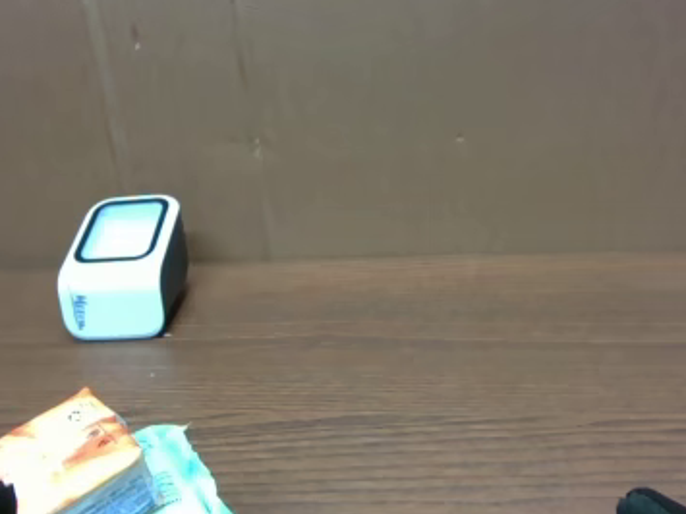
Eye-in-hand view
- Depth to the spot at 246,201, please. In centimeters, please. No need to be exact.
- Approximately 63 cm.
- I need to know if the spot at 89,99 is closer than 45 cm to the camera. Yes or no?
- no
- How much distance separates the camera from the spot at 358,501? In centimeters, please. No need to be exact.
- Estimated at 34 cm.
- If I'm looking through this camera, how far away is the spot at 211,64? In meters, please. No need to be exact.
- I'd say 0.58 m.
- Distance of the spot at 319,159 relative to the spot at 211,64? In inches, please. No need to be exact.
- About 5 in, straight-line.
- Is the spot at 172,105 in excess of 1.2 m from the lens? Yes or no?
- no
